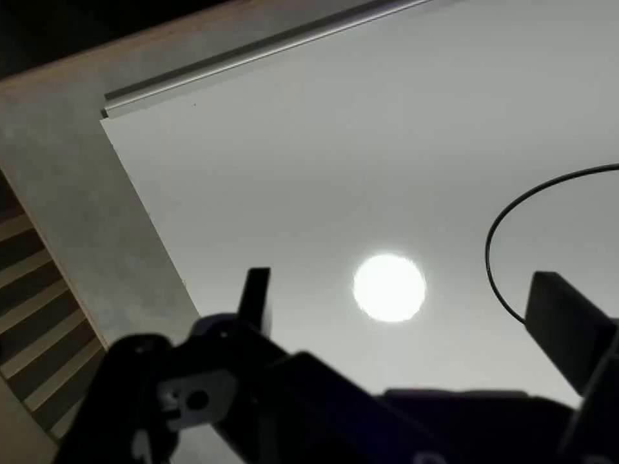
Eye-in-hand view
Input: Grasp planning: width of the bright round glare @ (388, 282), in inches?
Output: I'd put it at 3.5 inches.
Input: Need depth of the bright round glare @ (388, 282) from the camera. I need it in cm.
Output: The camera is 57.9 centimetres from the bright round glare @ (388, 282).
